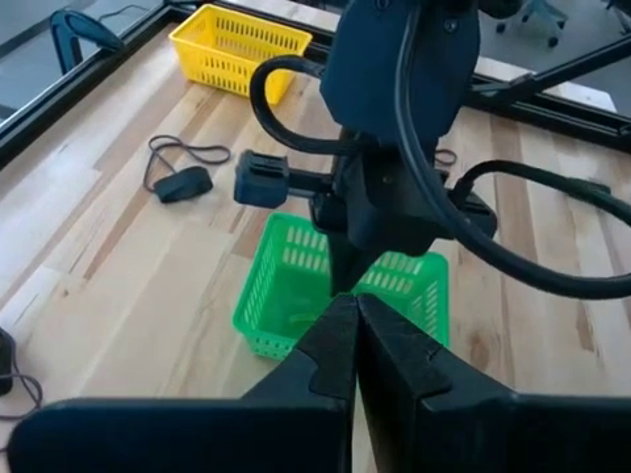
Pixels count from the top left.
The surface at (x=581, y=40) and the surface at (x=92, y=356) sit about 3894 mm from each other.
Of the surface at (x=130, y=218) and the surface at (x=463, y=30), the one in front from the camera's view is the surface at (x=463, y=30).
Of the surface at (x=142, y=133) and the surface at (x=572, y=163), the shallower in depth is the surface at (x=142, y=133).
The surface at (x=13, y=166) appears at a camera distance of 410 mm.
